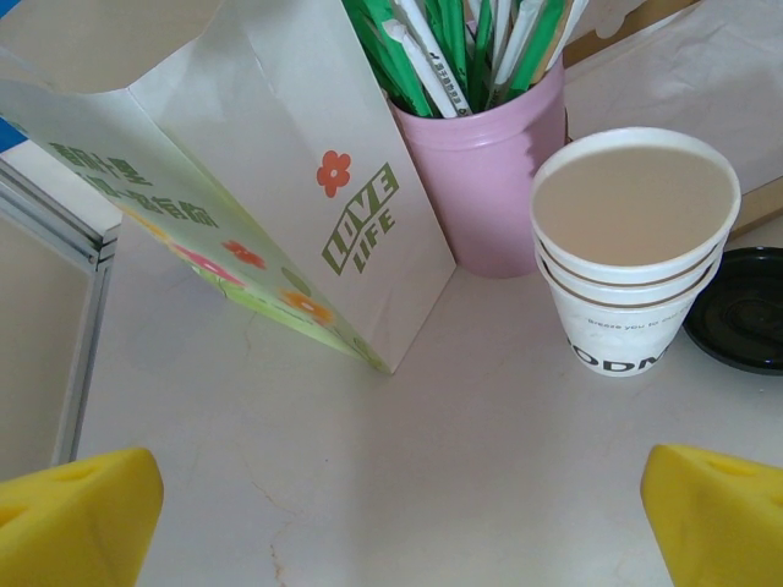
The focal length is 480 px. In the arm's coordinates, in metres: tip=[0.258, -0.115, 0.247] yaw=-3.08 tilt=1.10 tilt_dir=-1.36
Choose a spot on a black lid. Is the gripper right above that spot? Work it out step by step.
Black lid: pixel (735, 318)
Going straight down, the gripper lands at: (523, 581)
Gap right in the picture ≈ 0.157 m
Gap up in the picture ≈ 0.137 m
Picture right, in the arm's axes = (cos(yaw), sin(yaw)) = (cos(-3.08), sin(-3.08)) = (-0.998, -0.062)
Picture up, in the arm's axes = (-sin(yaw), cos(yaw)) = (0.062, -0.998)
Move = gap right * picture right + gap up * picture up = 0.157 * (-0.998, -0.062) + 0.137 * (0.062, -0.998) = (-0.148, -0.146) m
Target = tip + move = (0.258, -0.115) + (-0.148, -0.146) = (0.110, -0.261) m
Length of the move = sqrt((-0.148)^2 + (-0.146)^2) = 0.208 m
Lined up (within 0.02 m)? 0.208 >= 0.02, so no
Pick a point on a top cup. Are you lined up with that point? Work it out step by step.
Top cup: pixel (631, 204)
Going straight down, the gripper lands at: (523, 581)
Gap right in the picture ≈ 0.087 m
Gap up in the picture ≈ 0.137 m
Picture right, in the arm's axes = (cos(yaw), sin(yaw)) = (cos(-3.08), sin(-3.08)) = (-0.998, -0.062)
Picture up, in the arm's axes = (-sin(yaw), cos(yaw)) = (0.062, -0.998)
Move = gap right * picture right + gap up * picture up = 0.087 * (-0.998, -0.062) + 0.137 * (0.062, -0.998) = (-0.078, -0.142) m
Target = tip + move = (0.258, -0.115) + (-0.078, -0.142) = (0.180, -0.257) m
Length of the move = sqrt((-0.078)^2 + (-0.142)^2) = 0.162 m
Lined up (within 0.02 m)? 0.162 >= 0.02, so no
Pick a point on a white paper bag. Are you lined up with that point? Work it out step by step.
White paper bag: pixel (229, 121)
Going straight down, the gripper lands at: (523, 581)
Gap right in the picture ≈ -0.072 m
Gap up in the picture ≈ 0.148 m
Picture right, in the arm's axes = (cos(yaw), sin(yaw)) = (cos(-3.08), sin(-3.08)) = (-0.998, -0.062)
Picture up, in the arm's axes = (-sin(yaw), cos(yaw)) = (0.062, -0.998)
Move = gap right * picture right + gap up * picture up = -0.072 * (-0.998, -0.062) + 0.148 * (0.062, -0.998) = (0.081, -0.143) m
Target = tip + move = (0.258, -0.115) + (0.081, -0.143) = (0.339, -0.258) m
Length of the move = sqrt(0.081^2 + (-0.143)^2) = 0.164 m
Lined up (within 0.02 m)? 0.164 >= 0.02, so no
